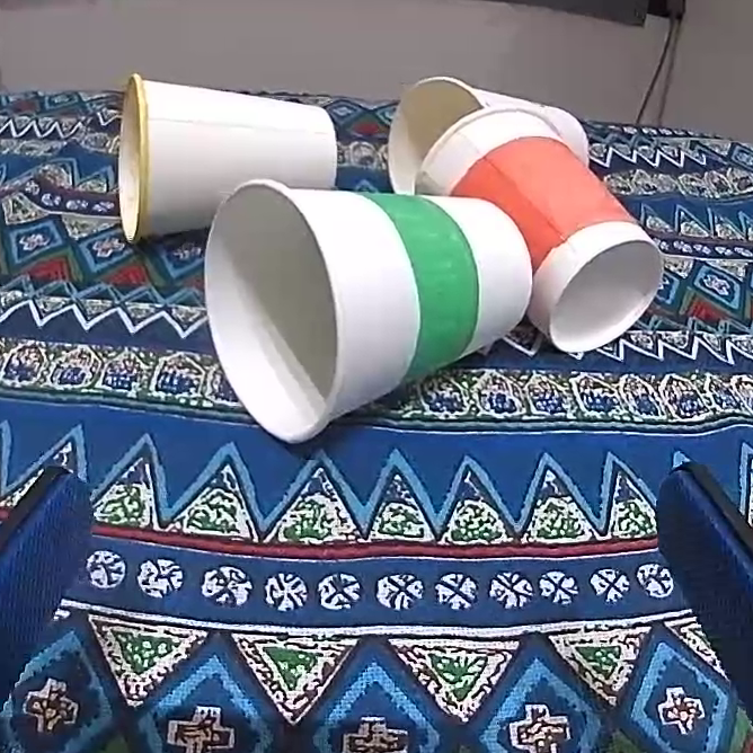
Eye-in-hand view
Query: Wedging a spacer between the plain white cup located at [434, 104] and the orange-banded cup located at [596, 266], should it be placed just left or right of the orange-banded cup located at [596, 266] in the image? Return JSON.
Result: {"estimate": "left"}
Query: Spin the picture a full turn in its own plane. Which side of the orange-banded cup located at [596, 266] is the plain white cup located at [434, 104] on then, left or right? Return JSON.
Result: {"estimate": "left"}
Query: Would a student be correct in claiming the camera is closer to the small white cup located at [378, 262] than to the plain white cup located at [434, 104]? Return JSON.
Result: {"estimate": "yes"}
